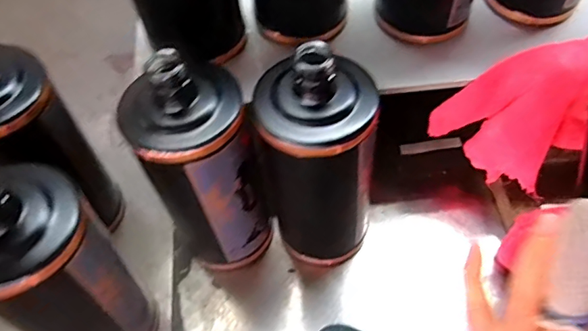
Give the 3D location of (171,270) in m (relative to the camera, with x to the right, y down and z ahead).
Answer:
(-0.107, 0.094, 0.440)

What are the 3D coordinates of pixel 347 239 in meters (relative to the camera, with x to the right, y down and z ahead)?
(0.046, 0.063, 0.411)

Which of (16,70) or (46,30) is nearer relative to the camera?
(16,70)

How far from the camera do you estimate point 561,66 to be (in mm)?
351

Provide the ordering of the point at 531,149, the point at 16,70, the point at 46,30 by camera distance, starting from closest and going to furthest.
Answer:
the point at 16,70, the point at 531,149, the point at 46,30

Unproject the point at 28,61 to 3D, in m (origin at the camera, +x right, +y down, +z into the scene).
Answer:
(-0.179, -0.069, 0.352)

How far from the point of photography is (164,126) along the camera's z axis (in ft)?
1.023

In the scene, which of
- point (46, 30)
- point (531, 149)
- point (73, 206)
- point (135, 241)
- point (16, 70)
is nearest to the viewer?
point (73, 206)

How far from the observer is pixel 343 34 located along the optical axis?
42.8 centimetres

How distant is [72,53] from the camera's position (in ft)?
1.895

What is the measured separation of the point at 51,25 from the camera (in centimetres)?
59.2

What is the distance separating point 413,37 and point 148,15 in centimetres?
20.5

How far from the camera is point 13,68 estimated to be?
1.139 feet

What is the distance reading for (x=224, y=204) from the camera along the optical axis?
1.160ft

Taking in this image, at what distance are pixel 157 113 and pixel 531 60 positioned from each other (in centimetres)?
26.5

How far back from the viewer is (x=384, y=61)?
42.4 cm

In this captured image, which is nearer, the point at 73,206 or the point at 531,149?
the point at 73,206

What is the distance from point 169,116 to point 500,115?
0.827ft

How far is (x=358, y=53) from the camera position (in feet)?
1.399

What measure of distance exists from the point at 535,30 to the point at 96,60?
45.2 cm

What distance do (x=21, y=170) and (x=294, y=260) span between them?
227 millimetres

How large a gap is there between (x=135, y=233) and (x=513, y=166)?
337 mm

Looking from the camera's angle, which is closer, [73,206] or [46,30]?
[73,206]
